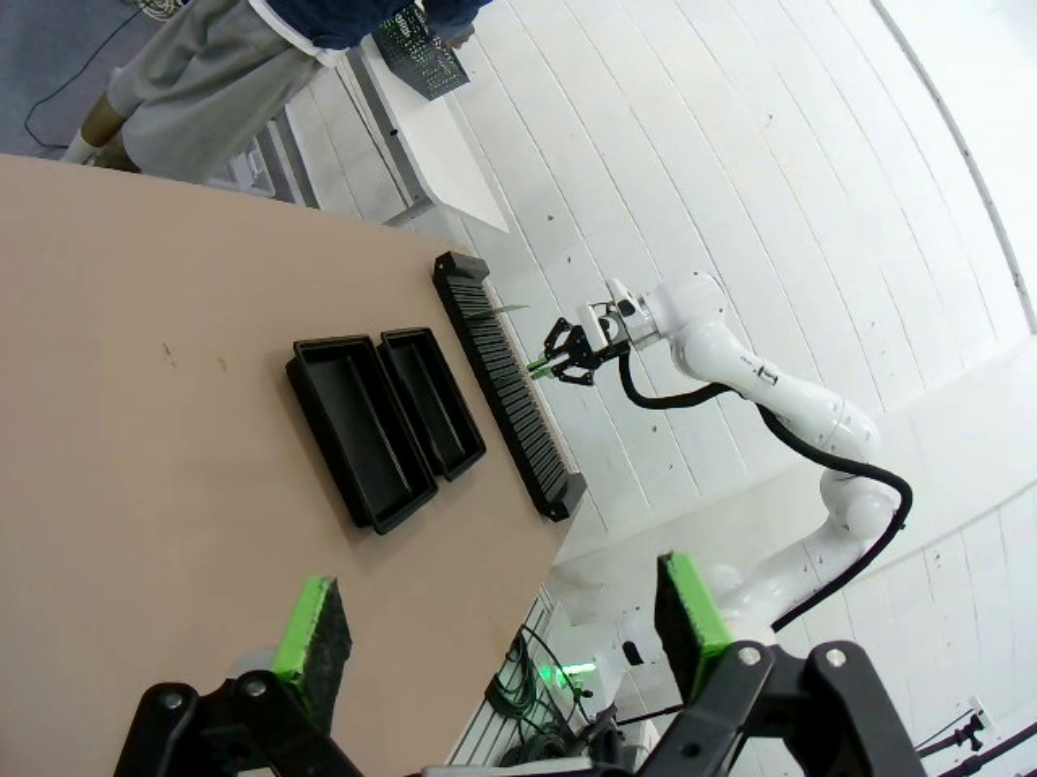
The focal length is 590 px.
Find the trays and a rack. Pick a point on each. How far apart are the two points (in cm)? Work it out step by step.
Trays: at (360, 429), depth ≈ 58.9 cm
Rack: at (503, 381), depth ≈ 98.9 cm
Offset in the image plane ≈ 15.0 cm
Depth offset = 98.9 - 58.9 = 40.0 cm
Straight-line distance = √(offset in the image plane² + depth offset²) = √(15.0² + 40.0²) = 42.7 cm
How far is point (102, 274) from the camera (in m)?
0.348
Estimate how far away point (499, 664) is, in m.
0.635
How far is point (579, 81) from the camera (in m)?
2.005
